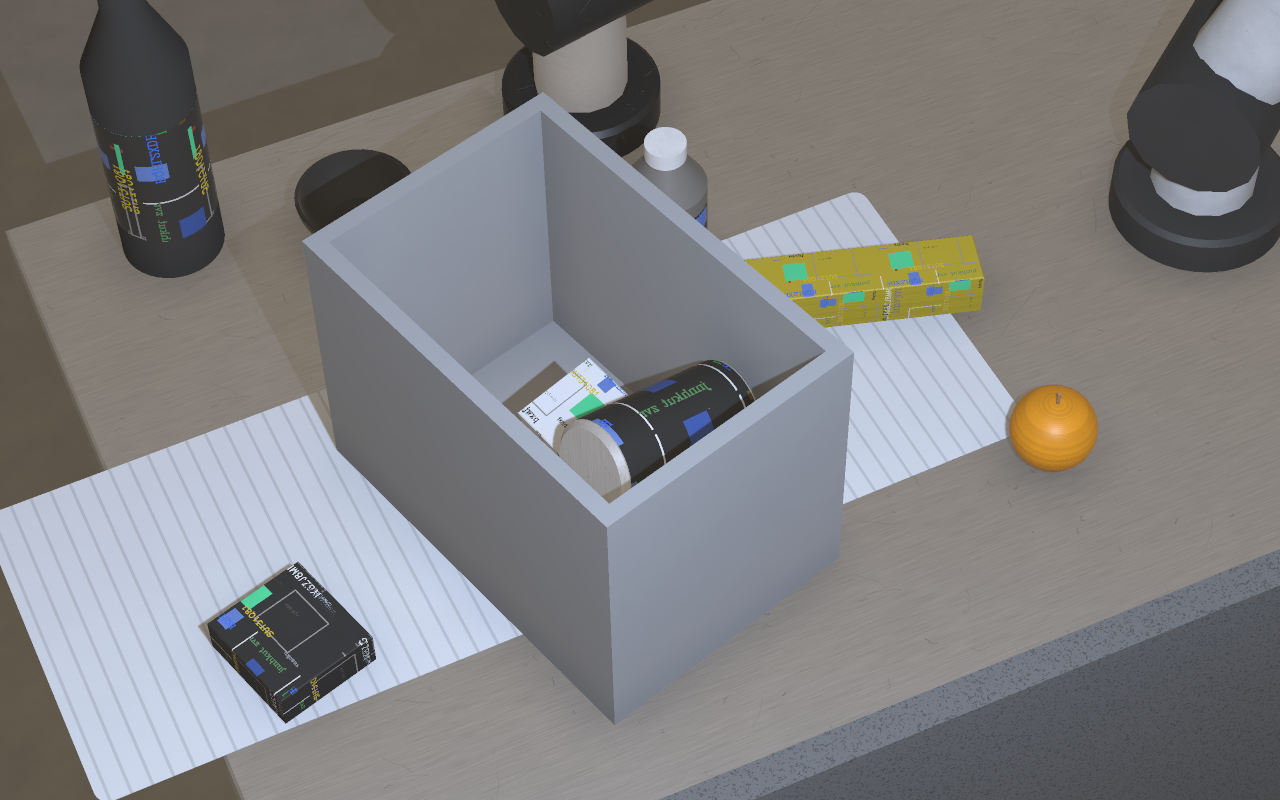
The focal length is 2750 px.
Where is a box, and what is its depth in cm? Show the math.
Location: (292, 642)
Edges: (256, 591), (329, 692)
Apparent size = sqrt((329 - 256)^2 + (692 - 591)^2) = 125 px
True size ≈ 8.6 cm
Distance = focal length * true size / apparent size = 2750 * 8.6 / 125 = 189.2 cm
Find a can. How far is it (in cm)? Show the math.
Location: (652, 426)
Edges: (634, 393), (678, 454)
Apparent size = sqrt((678 - 634)^2 + (454 - 393)^2) = 75 px
True size ≈ 4.9 cm
Distance = focal length * true size / apparent size = 2750 * 4.9 / 75 = 179.7 cm
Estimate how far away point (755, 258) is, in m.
2.03
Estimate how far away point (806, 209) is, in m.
2.06
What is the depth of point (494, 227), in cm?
187.1
